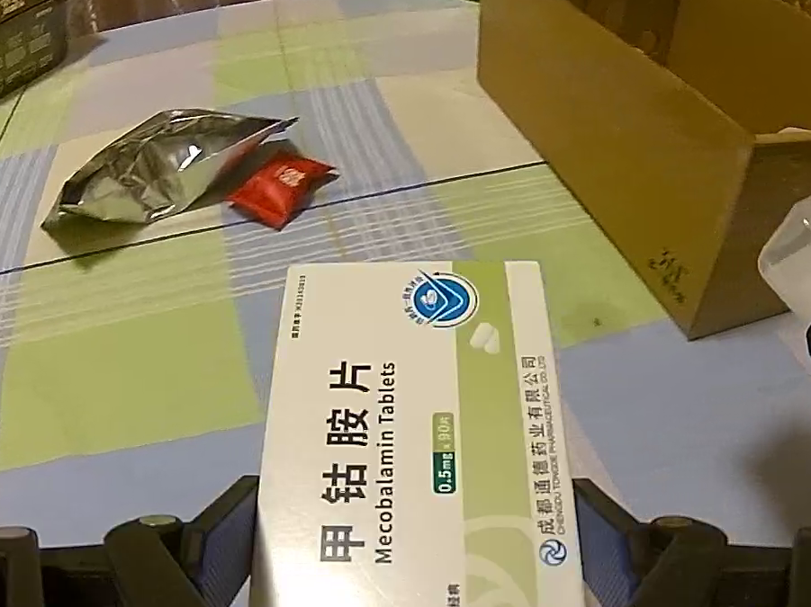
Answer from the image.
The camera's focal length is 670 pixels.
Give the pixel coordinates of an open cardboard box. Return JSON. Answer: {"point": [682, 115]}
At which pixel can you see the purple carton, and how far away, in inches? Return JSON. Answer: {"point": null, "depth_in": null}
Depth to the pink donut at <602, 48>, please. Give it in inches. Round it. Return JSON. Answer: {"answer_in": null}
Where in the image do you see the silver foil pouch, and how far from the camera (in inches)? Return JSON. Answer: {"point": [153, 178], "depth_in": 16}
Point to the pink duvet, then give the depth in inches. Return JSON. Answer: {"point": null, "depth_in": null}
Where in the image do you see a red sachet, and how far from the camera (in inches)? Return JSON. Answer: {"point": [283, 191], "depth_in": 17}
